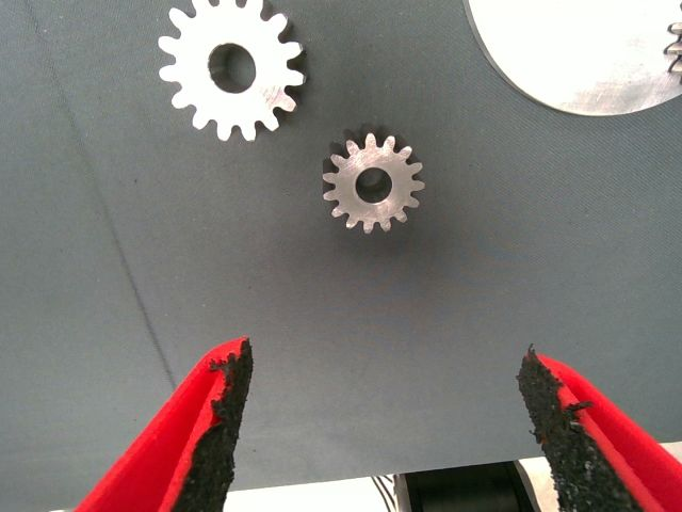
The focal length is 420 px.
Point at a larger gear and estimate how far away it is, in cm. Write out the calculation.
Pixel: (226, 24)
Edge pixels: (160, 70), (295, 70)
Size in pixels = 295 − 160 = 135 px
Actual size ≈ 4.7 cm
Distance = focal length × actual size / size in pixels = 420 × 4.7 / 135 = 14.6 cm
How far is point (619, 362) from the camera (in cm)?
26.1
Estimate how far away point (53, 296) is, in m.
0.22
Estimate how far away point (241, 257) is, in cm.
21.3
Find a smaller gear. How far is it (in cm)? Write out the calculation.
Pixel: (375, 184)
Edge pixels: (367, 135), (378, 222)
Size in pixels = √((378 − 367)² + (222 − 135)²) = 88 px
Actual size ≈ 3.7 cm
Distance = focal length × actual size / size in pixels = 420 × 3.7 / 88 = 17.7 cm
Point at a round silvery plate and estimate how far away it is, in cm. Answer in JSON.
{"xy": [588, 58], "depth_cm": 17.3}
